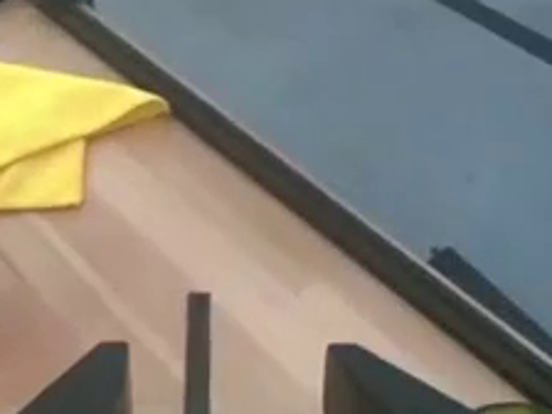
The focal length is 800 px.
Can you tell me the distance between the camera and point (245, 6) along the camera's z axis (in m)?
2.18

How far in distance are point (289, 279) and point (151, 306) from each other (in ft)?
0.34

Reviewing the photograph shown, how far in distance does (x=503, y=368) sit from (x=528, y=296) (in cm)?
113.9

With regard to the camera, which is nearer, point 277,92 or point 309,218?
point 309,218

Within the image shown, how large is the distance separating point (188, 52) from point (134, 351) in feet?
5.21

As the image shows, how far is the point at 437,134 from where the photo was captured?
1911mm

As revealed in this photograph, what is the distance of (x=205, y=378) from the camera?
1.176ft

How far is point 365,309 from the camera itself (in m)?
0.59

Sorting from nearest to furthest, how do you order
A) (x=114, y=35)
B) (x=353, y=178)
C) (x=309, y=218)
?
1. (x=309, y=218)
2. (x=114, y=35)
3. (x=353, y=178)

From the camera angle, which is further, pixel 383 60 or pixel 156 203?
pixel 383 60

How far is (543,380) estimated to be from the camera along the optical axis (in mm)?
556

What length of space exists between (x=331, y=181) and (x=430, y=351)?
124.8cm

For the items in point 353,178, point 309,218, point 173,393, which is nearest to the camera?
point 173,393

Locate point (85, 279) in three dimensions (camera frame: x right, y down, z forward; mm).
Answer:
(-144, 55, 595)

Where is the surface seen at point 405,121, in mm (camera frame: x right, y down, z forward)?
(290, -193, 1936)

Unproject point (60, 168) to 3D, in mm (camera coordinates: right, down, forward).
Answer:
(-178, -32, 652)

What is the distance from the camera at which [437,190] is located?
1.81 m

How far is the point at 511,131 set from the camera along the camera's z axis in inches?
75.71

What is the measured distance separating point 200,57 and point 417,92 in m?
0.54

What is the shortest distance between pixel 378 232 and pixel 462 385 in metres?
0.12

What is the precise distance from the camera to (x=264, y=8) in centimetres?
217.8

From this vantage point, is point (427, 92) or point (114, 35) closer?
point (114, 35)

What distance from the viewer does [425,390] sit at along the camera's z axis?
9.4 centimetres
